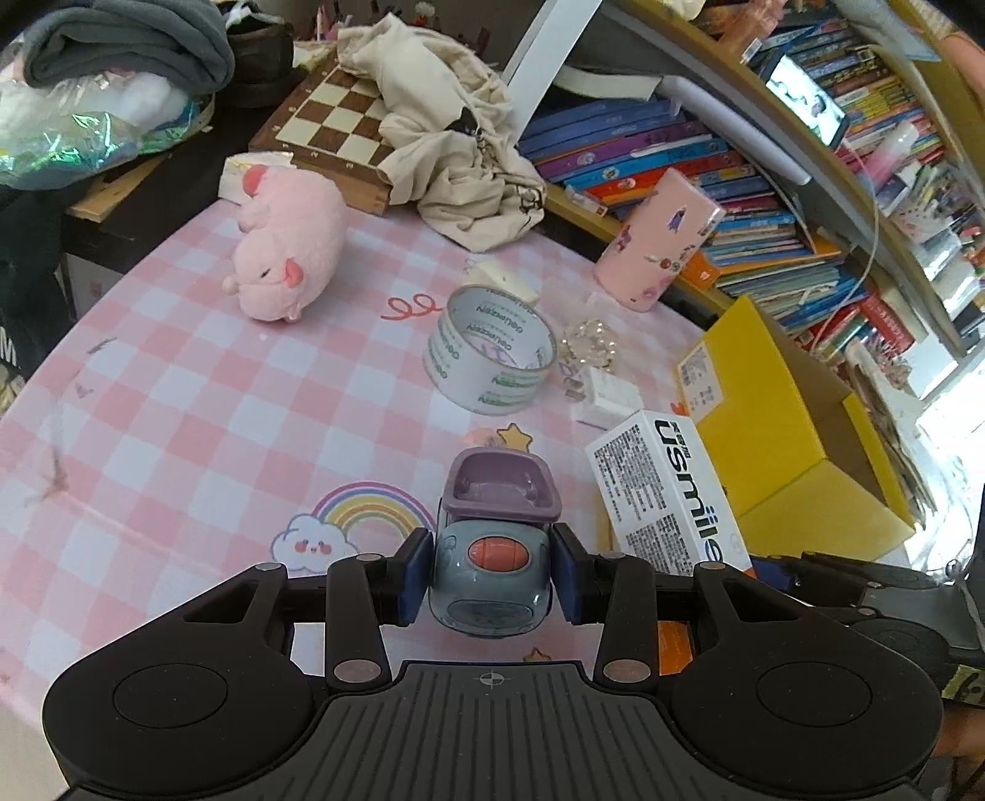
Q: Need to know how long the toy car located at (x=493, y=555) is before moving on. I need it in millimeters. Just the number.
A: 60
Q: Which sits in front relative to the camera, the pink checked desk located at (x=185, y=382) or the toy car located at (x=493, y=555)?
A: toy car
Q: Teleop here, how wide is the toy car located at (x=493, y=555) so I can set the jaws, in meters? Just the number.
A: 0.034
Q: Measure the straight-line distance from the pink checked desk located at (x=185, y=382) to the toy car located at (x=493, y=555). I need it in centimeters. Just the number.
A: 20.2
